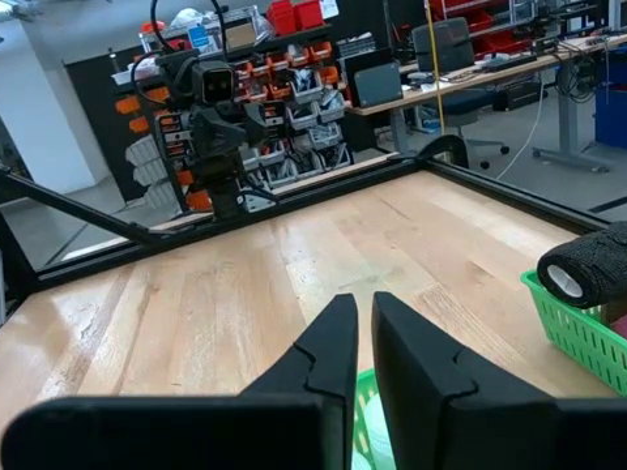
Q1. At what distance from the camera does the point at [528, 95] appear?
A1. Approximately 438.0 cm.

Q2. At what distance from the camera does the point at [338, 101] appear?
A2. Approximately 233.1 cm.

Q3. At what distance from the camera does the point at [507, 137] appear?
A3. Approximately 366.5 cm.

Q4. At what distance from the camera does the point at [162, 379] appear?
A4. Approximately 39.6 cm.

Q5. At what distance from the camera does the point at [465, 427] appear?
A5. Approximately 5.1 cm.

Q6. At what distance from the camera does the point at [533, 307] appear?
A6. Approximately 34.9 cm.

